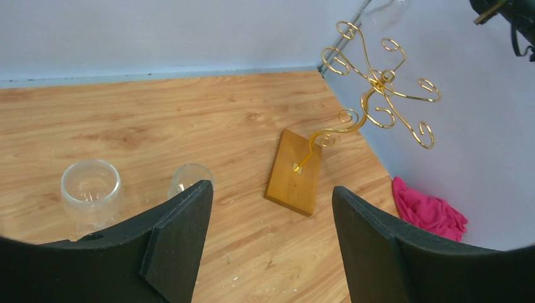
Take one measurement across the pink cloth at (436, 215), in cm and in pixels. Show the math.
Real span ≈ 21.8 cm
Opposite edges: (393, 194), (465, 230)
Span in the image = √((465 - 393)² + (230 - 194)²) = 80 px
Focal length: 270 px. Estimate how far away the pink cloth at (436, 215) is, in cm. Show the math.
Depth = focal length · real span / span in the image = 270 · 21.8 / 80 = 73.6 cm
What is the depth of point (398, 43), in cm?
80.7
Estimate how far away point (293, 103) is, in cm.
83.2
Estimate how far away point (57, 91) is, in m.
0.539
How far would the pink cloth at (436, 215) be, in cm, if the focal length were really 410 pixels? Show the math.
Depth = focal length · real span / span in the image = 410 · 21.8 / 80 = 111.7 cm
